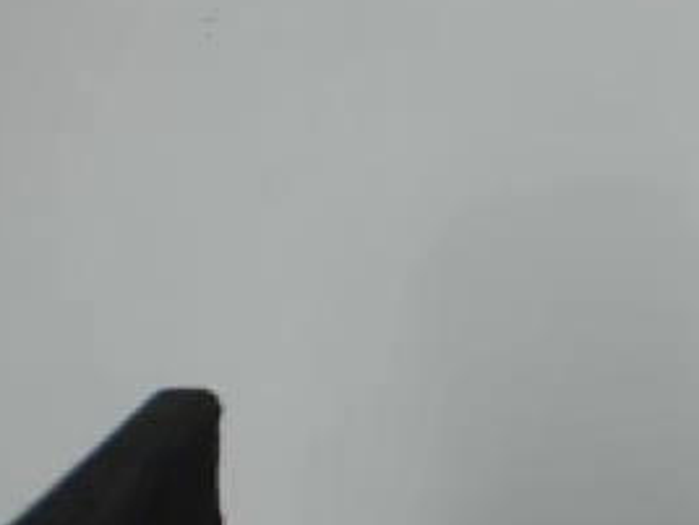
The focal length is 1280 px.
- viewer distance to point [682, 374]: 38.0 centimeters
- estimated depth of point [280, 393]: 38.8 centimeters
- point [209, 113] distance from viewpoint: 45.2 centimeters
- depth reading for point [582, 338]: 39.0 centimeters
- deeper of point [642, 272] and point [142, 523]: Point [642, 272]
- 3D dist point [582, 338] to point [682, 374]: 3.2 centimeters
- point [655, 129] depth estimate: 43.4 centimeters
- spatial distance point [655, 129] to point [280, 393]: 15.9 centimeters
